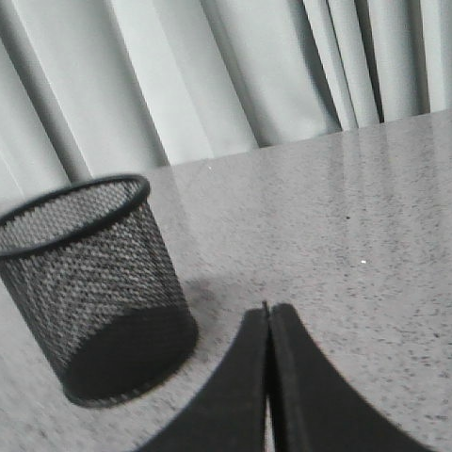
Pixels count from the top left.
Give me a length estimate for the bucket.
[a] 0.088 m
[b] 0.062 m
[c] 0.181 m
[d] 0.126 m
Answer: d
